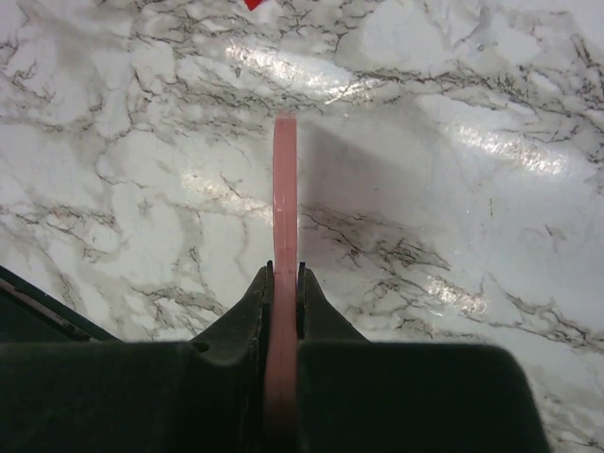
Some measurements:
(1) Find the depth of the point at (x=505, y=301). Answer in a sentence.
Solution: I'd estimate 249 mm.
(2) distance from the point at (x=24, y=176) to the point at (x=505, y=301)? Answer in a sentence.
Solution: They're about 437 mm apart.
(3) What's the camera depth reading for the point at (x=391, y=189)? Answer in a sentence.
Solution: It's roughly 257 mm from the lens.
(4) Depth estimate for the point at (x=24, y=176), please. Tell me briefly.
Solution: Looks like 359 mm.
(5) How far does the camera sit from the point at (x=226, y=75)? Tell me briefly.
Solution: 277 mm, roughly.
